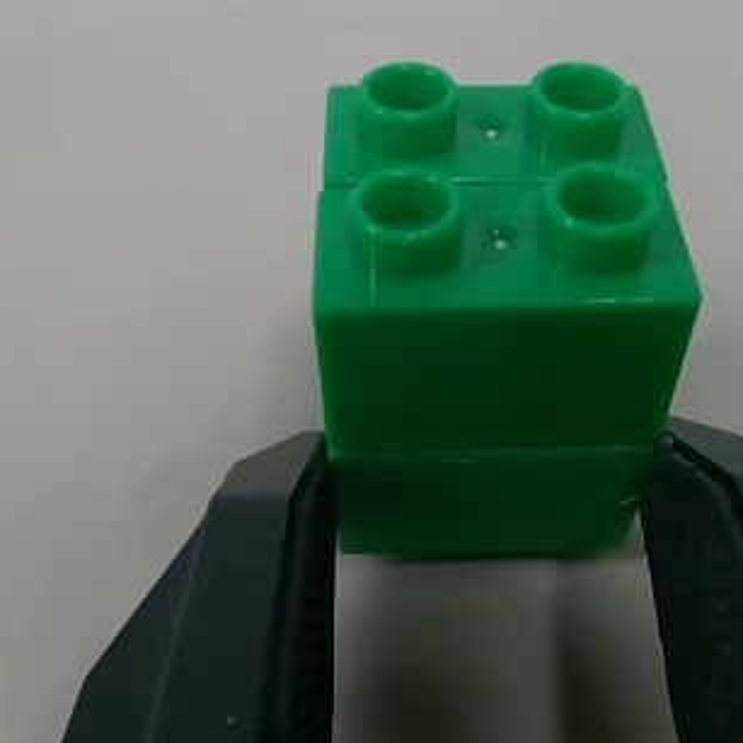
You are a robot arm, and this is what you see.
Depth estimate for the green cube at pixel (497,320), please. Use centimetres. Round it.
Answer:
8 cm from the camera.
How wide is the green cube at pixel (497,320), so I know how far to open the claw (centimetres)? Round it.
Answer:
It measures about 3 cm.
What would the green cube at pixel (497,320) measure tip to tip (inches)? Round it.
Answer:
About 2 in.
